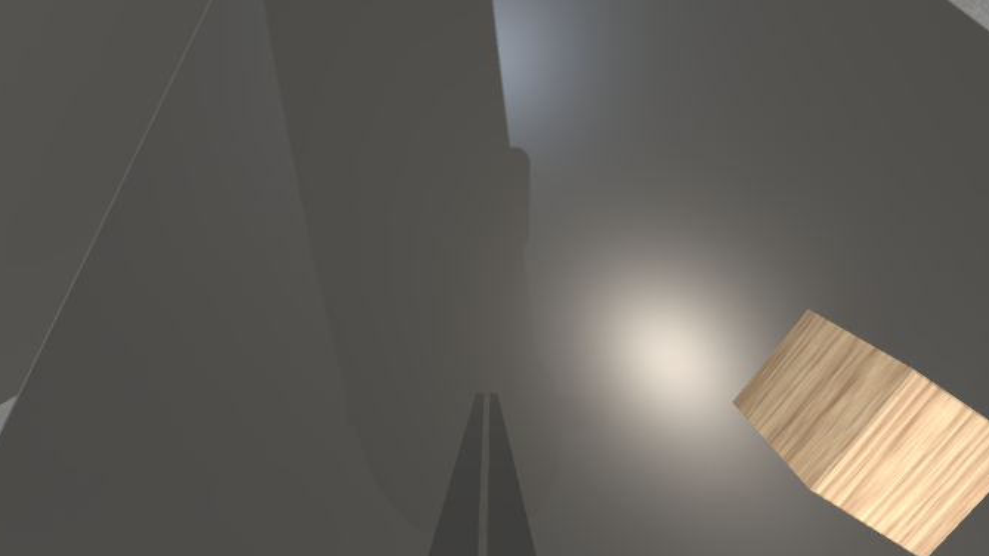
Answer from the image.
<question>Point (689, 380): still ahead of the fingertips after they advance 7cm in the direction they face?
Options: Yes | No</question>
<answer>No</answer>
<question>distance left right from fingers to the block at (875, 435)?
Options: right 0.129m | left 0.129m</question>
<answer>right 0.129m</answer>
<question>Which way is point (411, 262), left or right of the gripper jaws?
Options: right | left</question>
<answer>left</answer>
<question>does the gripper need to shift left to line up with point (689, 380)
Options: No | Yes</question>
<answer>No</answer>
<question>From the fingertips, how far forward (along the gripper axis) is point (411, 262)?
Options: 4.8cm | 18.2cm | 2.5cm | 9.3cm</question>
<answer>4.8cm</answer>
